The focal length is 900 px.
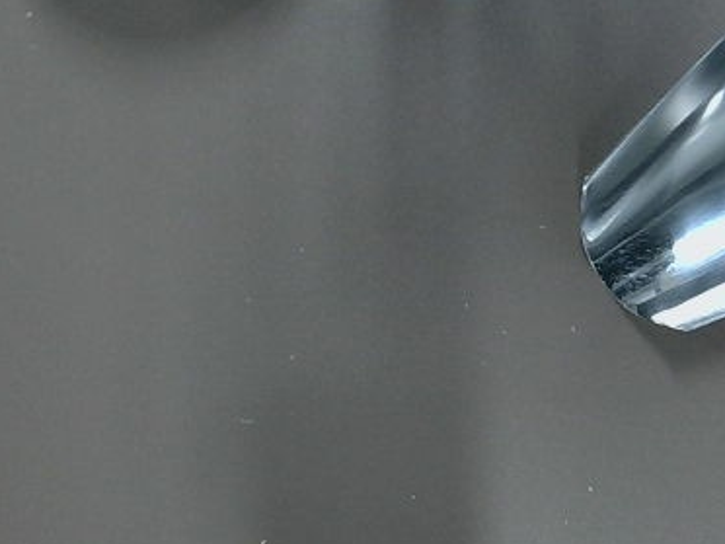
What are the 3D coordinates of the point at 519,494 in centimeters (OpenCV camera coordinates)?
(6.3, 8.9, 35.3)

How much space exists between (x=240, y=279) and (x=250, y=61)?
0.09 m

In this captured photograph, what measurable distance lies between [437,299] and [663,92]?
0.12 meters

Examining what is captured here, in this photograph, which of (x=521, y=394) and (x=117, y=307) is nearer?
(x=521, y=394)

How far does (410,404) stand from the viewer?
36.5 cm

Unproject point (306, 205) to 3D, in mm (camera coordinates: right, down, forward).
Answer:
(-23, -27, 381)

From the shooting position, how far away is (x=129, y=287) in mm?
392

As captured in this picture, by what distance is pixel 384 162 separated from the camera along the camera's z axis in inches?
14.84

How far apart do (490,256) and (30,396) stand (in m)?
0.20

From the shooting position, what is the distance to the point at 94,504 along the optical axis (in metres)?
0.39

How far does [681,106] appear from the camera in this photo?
333 millimetres

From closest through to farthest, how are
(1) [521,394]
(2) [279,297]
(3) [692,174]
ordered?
(3) [692,174]
(1) [521,394]
(2) [279,297]

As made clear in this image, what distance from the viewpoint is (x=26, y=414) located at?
1.296ft

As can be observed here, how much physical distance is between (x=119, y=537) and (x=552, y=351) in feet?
0.64

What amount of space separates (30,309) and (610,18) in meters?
0.27

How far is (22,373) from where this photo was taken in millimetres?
397

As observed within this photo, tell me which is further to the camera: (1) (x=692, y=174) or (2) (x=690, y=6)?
(2) (x=690, y=6)

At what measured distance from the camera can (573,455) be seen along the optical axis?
35.0 centimetres

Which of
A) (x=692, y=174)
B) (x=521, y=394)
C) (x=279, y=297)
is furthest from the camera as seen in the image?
(x=279, y=297)

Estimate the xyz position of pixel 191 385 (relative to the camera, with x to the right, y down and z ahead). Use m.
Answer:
(-0.071, 0.047, 0.383)

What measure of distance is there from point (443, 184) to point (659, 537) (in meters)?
0.17

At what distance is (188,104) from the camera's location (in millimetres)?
396

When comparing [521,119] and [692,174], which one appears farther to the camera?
[521,119]
